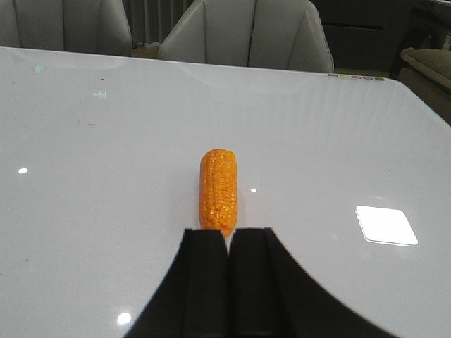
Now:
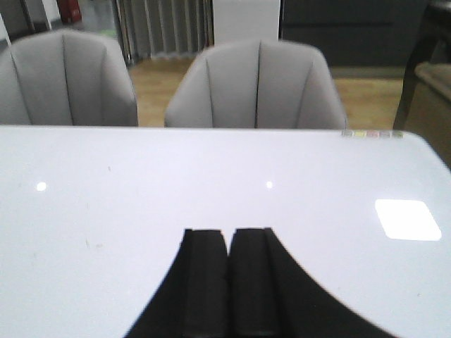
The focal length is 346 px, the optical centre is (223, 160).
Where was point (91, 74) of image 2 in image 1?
[89, 14]
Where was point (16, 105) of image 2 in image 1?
[11, 38]
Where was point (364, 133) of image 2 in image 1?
[349, 76]
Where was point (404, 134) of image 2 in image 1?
[386, 78]
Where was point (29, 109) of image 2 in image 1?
[24, 44]
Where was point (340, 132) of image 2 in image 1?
[326, 74]
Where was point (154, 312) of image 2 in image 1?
on the gripper
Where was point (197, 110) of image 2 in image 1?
[191, 51]
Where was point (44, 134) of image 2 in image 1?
[39, 51]
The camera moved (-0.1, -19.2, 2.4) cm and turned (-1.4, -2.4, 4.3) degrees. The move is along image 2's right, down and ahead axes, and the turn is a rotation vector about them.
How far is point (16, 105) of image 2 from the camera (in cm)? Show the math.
Match in image 1: (11, 38)
Lens distortion: small
With the camera's turn undone = (11, 38) rotated by (1.4, 2.4, -4.3) degrees = (20, 47)
Shift in y = 47 − 105 = -58 px
Pixels from centre = 47 − 160 = -113 px
Depth = (focal length × move down − pixels from centre × move ahead) / shift = (346 × (-19.2) − (-113) × 2.4) / (-58) = (-6643.2 − (-271.2)) / (-58) = -6372 / (-58) = 109.9 cm
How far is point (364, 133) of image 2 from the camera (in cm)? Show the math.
Match in image 1: (349, 76)
Lens distortion: small
With the camera's turn undone = (349, 76) rotated by (1.4, 2.4, -4.3) degrees = (359, 56)
Shift in y = 56 − 133 = -77 px
Pixels from centre = 56 − 160 = -104 px
Depth = (focal length × move down − pixels from centre × move ahead) / shift = (346 × (-19.2) − (-104) × 2.4) / (-77) = (-6643.2 − (-249.6)) / (-77) = -6393.6 / (-77) = 83.0 cm
